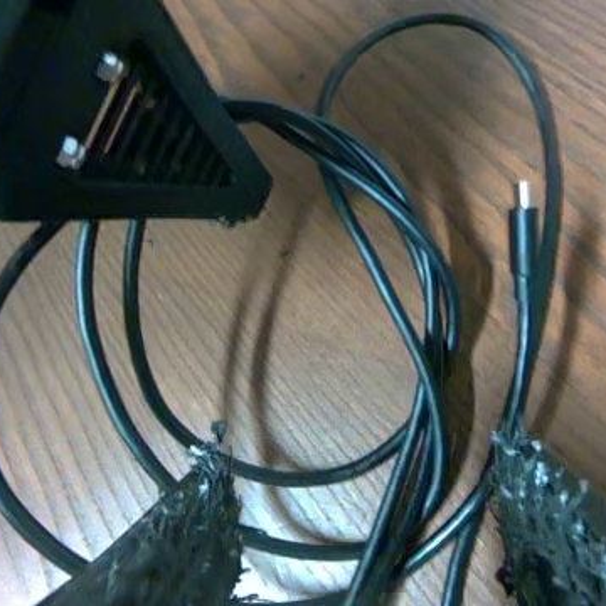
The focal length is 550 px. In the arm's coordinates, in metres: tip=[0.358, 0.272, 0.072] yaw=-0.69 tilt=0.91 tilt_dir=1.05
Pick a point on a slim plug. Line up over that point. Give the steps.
Slim plug: pixel (524, 212)
Where the gripper would land: (396, 530)
Gap right in the picture ≈ 0.045 m
Gap up in the picture ≈ 0.093 m
Picture right, in the arm's axes = (cos(yaw), sin(yaw)) = (cos(-0.69), sin(-0.69)) = (0.771, -0.637)
Picture up, in the arm's axes = (-sin(yaw), cos(yaw)) = (0.637, 0.771)
Move = gap right * picture right + gap up * picture up = 0.045 * (0.771, -0.637) + 0.093 * (0.637, 0.771) = (0.094, 0.043) m
Goal = tip + move = (0.358, 0.272) + (0.094, 0.043) = (0.452, 0.315) m
Distance to move = sqrt(0.094^2 + 0.043^2) = 0.103 m
Lined up before moving (within 0.02 m)? 0.103 >= 0.02, so no
